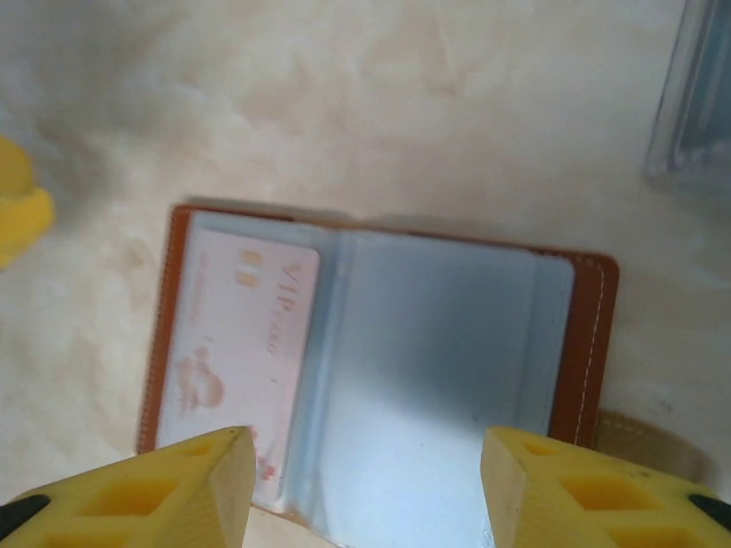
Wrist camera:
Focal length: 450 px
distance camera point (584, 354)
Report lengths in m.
approx. 0.117 m
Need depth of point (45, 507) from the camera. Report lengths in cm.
approx. 6.2 cm
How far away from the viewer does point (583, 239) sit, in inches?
approx. 4.8 in
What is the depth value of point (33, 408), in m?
approx. 0.221 m
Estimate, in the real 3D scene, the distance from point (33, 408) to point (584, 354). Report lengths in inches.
approx. 9.8 in
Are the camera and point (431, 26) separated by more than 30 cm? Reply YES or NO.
NO
